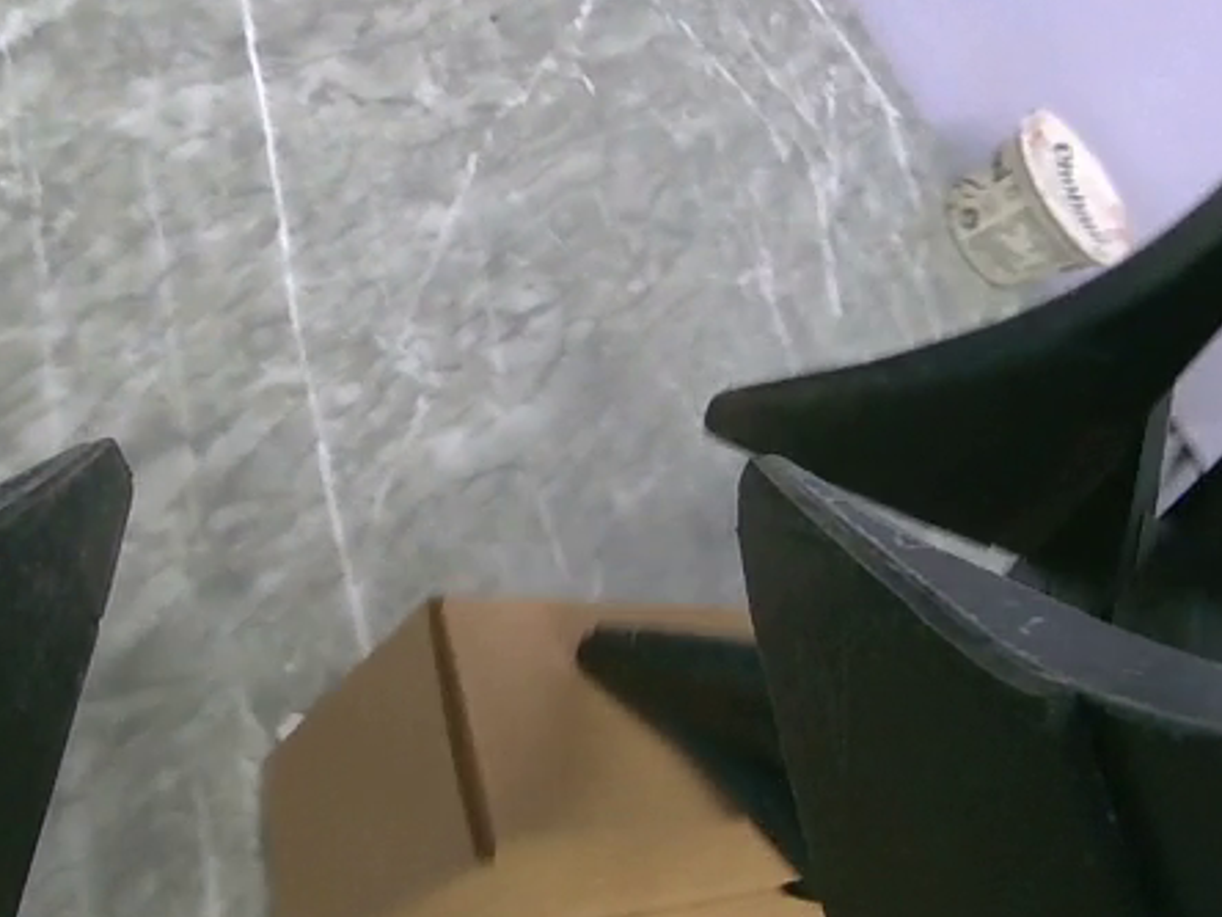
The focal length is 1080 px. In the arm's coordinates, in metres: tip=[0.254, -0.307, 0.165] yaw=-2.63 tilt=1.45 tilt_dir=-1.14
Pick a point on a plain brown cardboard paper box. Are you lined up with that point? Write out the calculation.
Plain brown cardboard paper box: at (483, 833)
Spot straight below the gripper: (101, 685)
Error right in the picture ≈ 0.046 m
Error up in the picture ≈ -0.037 m
Picture right, in the arm's axes = (cos(yaw), sin(yaw)) = (cos(-2.63), sin(-2.63)) = (-0.872, -0.490)
Picture up, in the arm's axes = (-sin(yaw), cos(yaw)) = (0.490, -0.872)
Move = error right × picture right + error up × picture up = 0.046 × (-0.872, -0.490) + (-0.037) × (0.490, -0.872) = (-0.058, 0.010) m
Target = tip + move = (0.254, -0.307) + (-0.058, 0.010) = (0.196, -0.297) m
Distance to move = √((-0.058)² + 0.010²) = 0.059 m
Lined up (within 0.02 m)? 0.059 ≥ 0.02, so no
